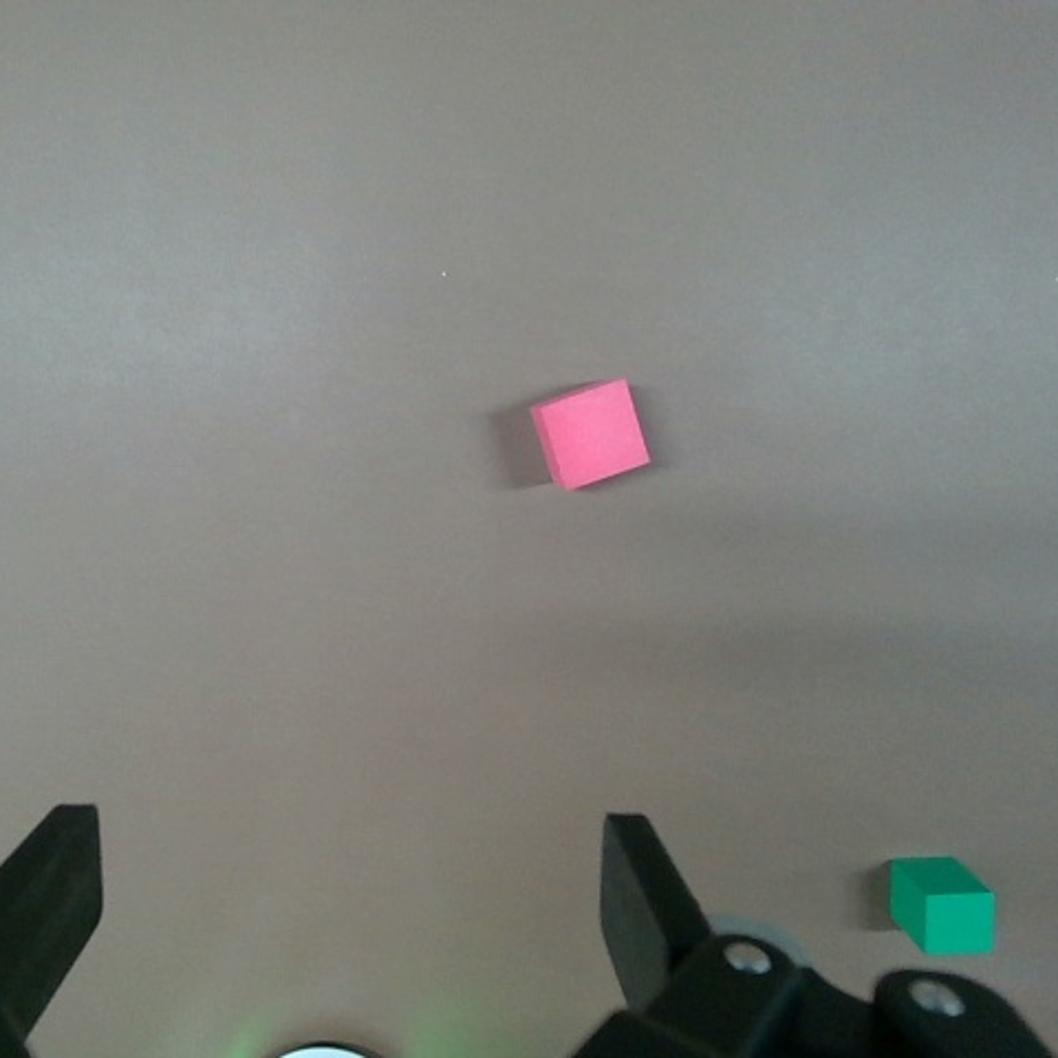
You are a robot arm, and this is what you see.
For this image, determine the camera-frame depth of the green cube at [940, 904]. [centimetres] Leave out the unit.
63

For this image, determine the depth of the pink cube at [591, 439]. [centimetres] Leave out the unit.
57

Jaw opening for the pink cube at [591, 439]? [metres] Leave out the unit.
0.06

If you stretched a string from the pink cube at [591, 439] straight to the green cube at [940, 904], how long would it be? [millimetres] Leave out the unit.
438

